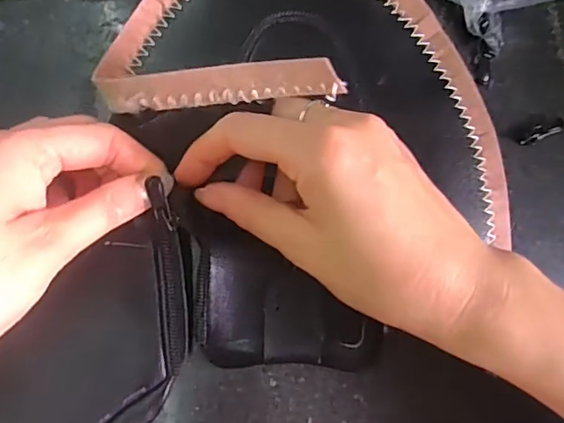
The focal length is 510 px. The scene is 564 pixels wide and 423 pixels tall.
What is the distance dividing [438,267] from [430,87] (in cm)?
12.1

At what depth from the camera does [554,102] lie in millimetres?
288

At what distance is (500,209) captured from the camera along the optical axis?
272 mm

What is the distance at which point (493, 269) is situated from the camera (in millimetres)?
193

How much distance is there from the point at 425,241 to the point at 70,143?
14.5 centimetres

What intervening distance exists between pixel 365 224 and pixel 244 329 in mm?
99

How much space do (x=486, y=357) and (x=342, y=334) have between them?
83 millimetres

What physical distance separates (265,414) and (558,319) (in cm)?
14.9

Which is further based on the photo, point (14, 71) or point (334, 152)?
point (14, 71)

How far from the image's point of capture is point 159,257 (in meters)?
0.244

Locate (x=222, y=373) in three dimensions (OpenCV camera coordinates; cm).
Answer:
(-2.9, 8.0, 26.5)

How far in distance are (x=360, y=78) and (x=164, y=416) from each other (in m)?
0.197

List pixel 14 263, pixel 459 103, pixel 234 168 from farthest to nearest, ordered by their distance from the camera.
pixel 459 103, pixel 234 168, pixel 14 263

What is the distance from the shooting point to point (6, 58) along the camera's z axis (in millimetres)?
263

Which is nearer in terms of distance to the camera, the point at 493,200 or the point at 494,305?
the point at 494,305

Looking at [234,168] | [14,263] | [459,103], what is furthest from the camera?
[459,103]

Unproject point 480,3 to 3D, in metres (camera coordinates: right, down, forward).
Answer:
(0.105, -0.109, 0.259)

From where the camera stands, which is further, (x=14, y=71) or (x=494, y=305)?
(x=14, y=71)

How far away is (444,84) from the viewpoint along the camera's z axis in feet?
0.886

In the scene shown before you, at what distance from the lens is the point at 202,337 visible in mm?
253

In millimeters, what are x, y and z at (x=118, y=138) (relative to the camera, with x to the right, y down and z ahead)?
(-71, -33, 229)

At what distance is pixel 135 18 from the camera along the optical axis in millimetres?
256

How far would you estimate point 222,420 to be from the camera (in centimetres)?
26.3
